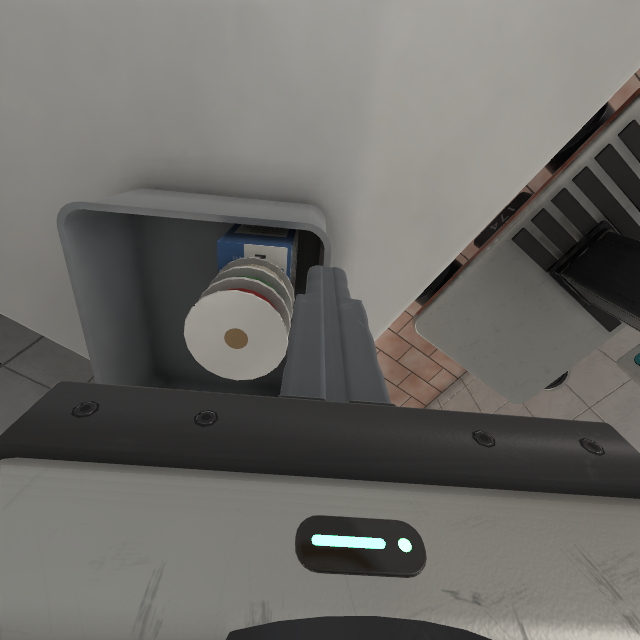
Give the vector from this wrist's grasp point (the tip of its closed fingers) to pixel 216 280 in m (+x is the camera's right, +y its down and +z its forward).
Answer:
(-0.082, -0.010, 0.057)

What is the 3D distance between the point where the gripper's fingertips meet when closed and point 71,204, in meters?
0.224

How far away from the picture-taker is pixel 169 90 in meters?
0.342

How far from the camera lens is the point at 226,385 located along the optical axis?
49.5cm

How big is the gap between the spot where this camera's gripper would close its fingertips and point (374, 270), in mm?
234

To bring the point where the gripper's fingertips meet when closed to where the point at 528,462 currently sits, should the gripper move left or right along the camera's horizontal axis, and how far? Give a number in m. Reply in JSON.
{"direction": "right", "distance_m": 0.039}

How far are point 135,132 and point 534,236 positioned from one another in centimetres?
63.8

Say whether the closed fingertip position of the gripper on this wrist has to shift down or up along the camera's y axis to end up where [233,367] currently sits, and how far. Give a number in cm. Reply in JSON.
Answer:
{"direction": "down", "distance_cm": 5.4}

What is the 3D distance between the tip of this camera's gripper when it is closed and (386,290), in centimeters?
24.8

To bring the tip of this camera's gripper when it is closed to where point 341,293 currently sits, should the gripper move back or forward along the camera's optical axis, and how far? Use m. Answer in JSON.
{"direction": "back", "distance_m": 0.041}

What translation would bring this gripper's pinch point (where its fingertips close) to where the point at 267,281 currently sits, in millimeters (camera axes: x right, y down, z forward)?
(-43, -9, 58)

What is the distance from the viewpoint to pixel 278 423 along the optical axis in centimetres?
7.2

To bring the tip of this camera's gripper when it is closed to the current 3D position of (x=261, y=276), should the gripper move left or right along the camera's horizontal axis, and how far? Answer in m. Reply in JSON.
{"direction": "left", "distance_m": 0.047}

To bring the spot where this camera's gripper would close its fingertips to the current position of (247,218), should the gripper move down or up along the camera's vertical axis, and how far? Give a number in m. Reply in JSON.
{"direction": "up", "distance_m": 0.062}

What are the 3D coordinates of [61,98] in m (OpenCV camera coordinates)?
(-0.257, -0.220, 0.345)

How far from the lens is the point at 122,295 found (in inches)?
15.08

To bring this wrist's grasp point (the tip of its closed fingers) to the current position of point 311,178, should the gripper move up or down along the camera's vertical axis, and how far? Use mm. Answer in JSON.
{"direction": "up", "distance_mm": 134}

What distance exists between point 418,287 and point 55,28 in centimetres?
44.9

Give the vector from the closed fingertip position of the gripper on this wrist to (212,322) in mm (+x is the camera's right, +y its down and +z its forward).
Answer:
(-74, 22, 21)
